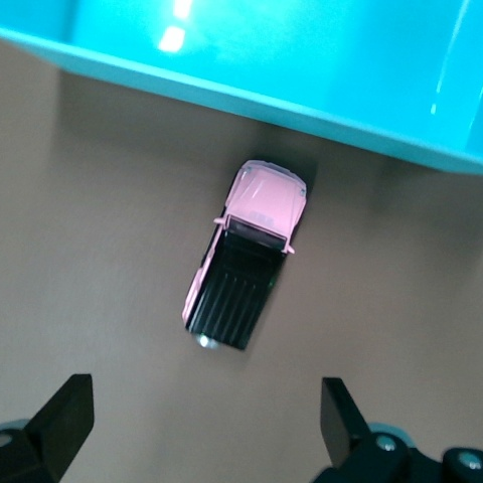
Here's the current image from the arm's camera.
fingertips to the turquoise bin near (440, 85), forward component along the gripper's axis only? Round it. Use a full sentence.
Ignoring sideways offset, the turquoise bin is ahead of the fingertips along the gripper's axis by 14 cm.
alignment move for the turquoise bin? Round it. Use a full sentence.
The in-plane displacement between the gripper axis and the turquoise bin amounts to 16 cm right and 16 cm up.
